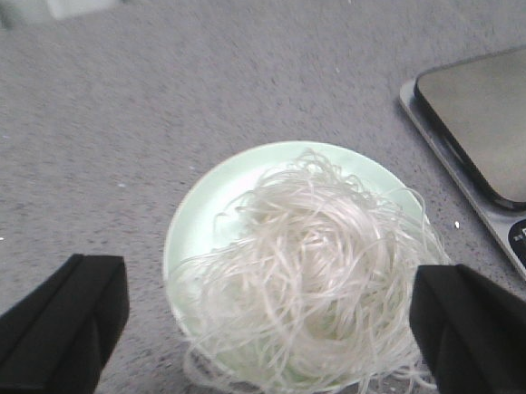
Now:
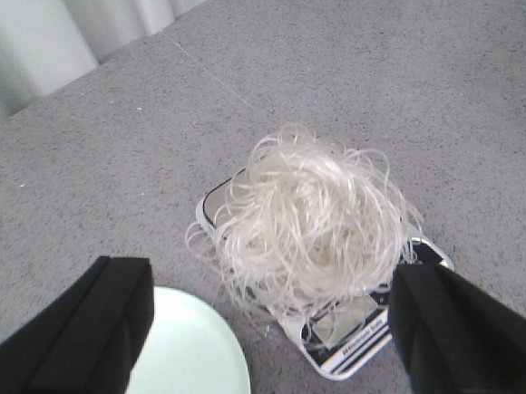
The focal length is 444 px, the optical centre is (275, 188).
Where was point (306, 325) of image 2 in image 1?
[515, 224]
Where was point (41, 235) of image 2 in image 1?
[231, 79]
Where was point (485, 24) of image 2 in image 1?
out of view
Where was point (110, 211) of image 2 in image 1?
[300, 76]
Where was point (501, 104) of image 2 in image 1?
out of view
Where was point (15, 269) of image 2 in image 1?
[203, 100]
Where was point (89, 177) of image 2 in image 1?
[284, 43]
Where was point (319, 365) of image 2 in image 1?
out of view
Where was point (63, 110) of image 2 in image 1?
out of view
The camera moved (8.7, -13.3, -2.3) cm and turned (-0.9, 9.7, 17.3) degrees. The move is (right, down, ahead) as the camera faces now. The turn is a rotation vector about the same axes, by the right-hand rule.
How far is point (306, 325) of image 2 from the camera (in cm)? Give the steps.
Match in image 1: (515, 224)
Lens distortion: small
Without the rotation = (515, 224) rotated by (0.9, -9.7, -17.3) degrees = (425, 158)
Disparity in y = 158 - 325 = -167 px
Pixels from centre = 158 - 188 = -30 px
Depth = (focal length * move down - pixels from centre * move ahead) / disparity = (444 * (-13.3) - (-30) * (-2.3)) / (-167) = (-5905.2 - 69) / (-167) = -5974.2 / (-167) = 35.8 cm
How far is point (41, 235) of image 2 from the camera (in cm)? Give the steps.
Match in image 1: (231, 79)
Lens distortion: small
Without the rotation = (231, 79) rotated by (0.9, -9.7, -17.3) degrees = (121, 98)
Disparity in y = 98 - 235 = -137 px
Pixels from centre = 98 - 188 = -90 px
Depth = (focal length * move down - pixels from centre * move ahead) / disparity = (444 * (-13.3) - (-90) * (-2.3)) / (-137) = (-5905.2 - 207) / (-137) = -6112.2 / (-137) = 44.6 cm
